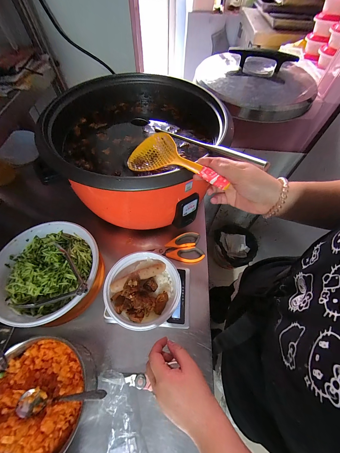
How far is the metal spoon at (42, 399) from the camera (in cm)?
32.3
